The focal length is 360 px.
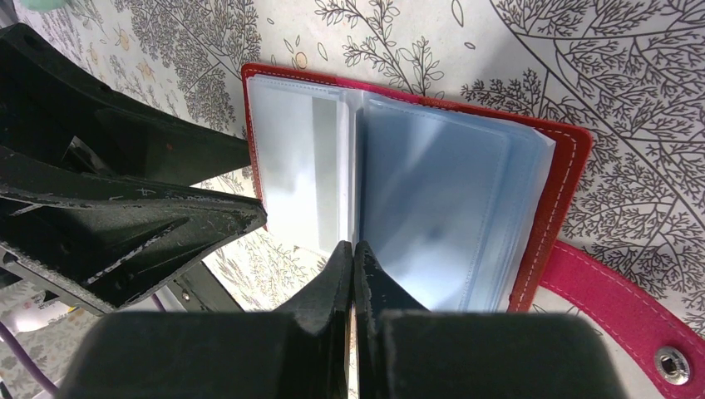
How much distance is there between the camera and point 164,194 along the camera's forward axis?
5.96 inches

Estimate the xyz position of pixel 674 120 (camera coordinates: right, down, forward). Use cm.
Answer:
(8.6, -2.3, 9.6)

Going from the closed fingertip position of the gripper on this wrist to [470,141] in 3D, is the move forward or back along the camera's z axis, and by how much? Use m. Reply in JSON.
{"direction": "back", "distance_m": 0.027}

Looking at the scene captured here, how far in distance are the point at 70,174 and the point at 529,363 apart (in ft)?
0.53

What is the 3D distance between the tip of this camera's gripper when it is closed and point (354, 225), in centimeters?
2.6

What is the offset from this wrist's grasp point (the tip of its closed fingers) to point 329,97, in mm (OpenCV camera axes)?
(-11, -64, 6)

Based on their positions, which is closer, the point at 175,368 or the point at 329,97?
the point at 175,368

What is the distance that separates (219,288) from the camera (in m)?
0.34

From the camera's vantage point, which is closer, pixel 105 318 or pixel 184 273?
pixel 105 318

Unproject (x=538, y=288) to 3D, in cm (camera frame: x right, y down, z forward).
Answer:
(7.1, 3.3, 13.8)

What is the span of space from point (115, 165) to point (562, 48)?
0.690ft

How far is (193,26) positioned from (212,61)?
0.072 feet

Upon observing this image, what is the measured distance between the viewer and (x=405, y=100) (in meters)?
0.14

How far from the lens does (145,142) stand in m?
0.19

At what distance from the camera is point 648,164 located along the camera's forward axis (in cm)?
10.3

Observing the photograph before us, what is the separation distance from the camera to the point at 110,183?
0.14m

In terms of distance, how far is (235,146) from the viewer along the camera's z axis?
203 mm

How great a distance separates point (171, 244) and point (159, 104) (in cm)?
14.8

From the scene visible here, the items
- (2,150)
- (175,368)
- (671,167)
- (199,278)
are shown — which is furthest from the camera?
(199,278)

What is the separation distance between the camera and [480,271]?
139 mm

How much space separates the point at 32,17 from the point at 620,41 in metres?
0.49

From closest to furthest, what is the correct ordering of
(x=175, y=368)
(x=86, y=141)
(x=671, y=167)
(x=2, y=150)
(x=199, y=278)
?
1. (x=175, y=368)
2. (x=671, y=167)
3. (x=2, y=150)
4. (x=86, y=141)
5. (x=199, y=278)

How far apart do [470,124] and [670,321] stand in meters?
0.08

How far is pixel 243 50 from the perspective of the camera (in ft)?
0.62

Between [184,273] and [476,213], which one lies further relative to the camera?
[184,273]

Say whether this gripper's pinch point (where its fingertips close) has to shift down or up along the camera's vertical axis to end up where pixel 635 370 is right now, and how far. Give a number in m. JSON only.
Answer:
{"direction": "down", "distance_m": 0.042}

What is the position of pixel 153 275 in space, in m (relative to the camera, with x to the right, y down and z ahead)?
(-0.097, 0.035, 0.172)
